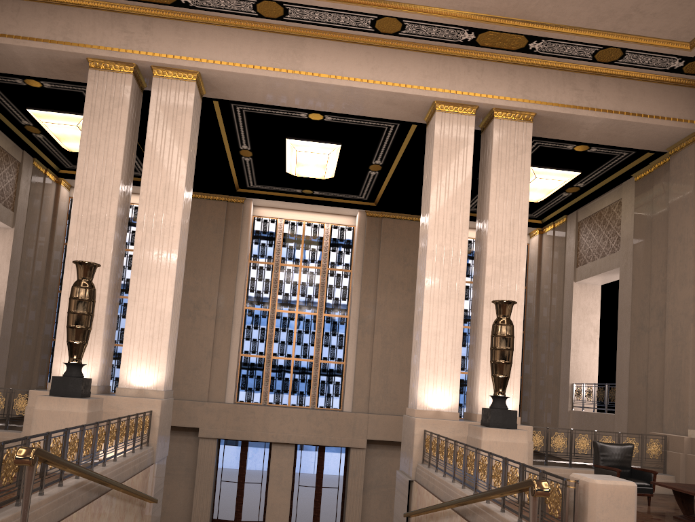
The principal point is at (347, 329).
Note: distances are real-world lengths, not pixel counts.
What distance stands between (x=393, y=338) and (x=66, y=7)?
10.6 metres

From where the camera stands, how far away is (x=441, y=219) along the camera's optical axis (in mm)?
10123

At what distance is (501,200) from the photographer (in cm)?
1026

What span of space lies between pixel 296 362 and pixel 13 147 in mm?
8679

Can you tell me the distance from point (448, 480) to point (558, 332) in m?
9.35

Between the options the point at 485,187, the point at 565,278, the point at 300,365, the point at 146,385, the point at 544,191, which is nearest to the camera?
the point at 146,385

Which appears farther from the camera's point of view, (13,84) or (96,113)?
(13,84)

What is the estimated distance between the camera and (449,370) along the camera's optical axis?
9.91 m

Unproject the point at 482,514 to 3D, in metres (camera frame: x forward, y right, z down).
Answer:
(6.24, 1.41, 1.93)

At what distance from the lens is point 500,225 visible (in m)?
10.2

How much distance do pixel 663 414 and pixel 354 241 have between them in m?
9.44

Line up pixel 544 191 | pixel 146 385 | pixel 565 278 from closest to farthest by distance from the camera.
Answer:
1. pixel 146 385
2. pixel 544 191
3. pixel 565 278

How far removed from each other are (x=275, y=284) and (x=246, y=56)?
7.94 m

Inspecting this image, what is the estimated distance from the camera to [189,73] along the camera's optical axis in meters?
9.88

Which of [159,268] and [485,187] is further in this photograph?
[485,187]

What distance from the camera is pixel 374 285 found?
55.1ft

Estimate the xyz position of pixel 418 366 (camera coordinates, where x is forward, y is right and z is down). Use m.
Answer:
(9.94, 1.18, 0.61)

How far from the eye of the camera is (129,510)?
25.3 ft

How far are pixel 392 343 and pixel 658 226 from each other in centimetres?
730

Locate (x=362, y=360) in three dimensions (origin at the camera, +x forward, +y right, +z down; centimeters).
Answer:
(1657, 42, 85)

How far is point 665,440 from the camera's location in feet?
33.8

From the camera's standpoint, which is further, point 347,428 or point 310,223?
point 310,223

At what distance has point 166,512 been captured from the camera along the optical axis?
628 inches
